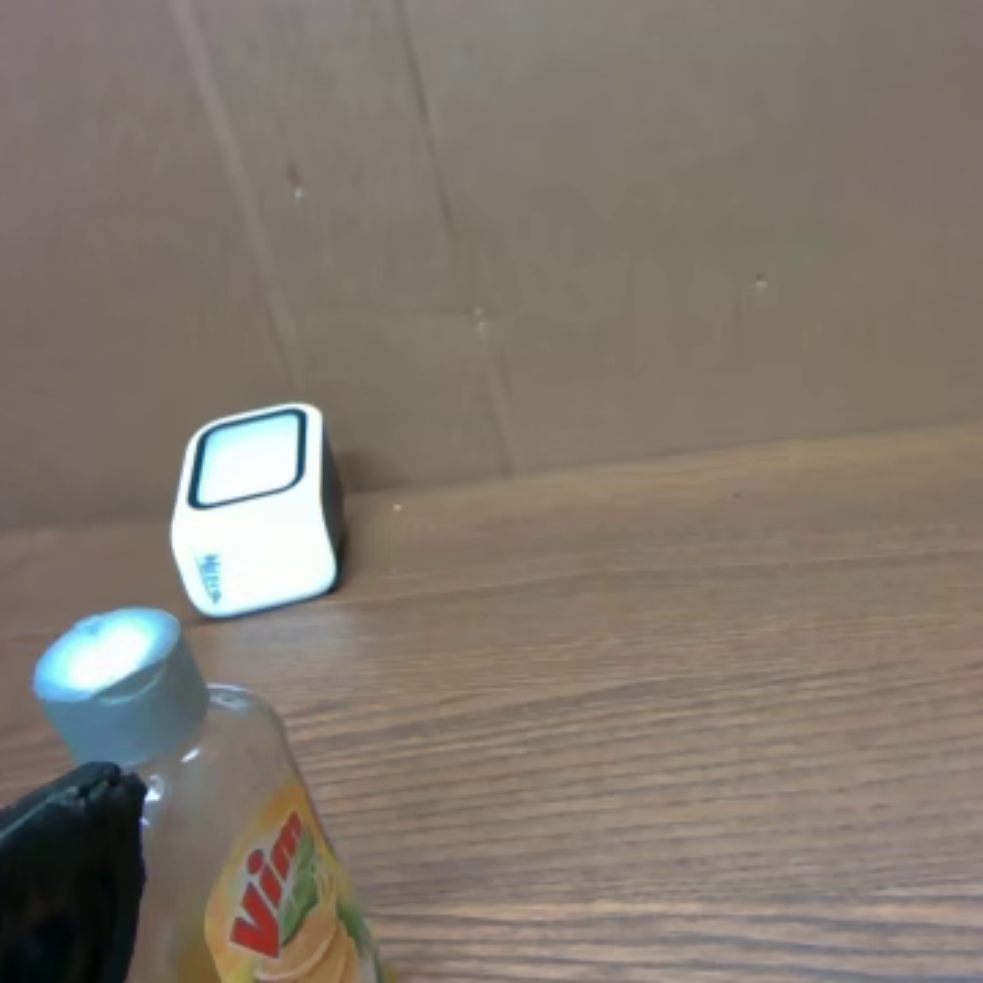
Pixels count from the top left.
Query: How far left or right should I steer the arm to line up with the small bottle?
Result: left 85 millimetres
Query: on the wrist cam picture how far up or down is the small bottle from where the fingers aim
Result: down 110 millimetres
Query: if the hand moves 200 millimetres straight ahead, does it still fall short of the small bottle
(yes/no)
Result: no
